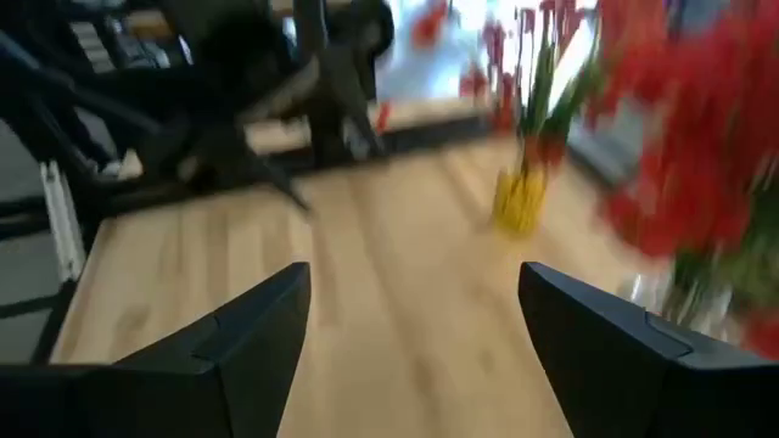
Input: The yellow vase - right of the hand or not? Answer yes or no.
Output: Yes.
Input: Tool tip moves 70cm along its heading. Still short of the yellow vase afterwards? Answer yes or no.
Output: No.
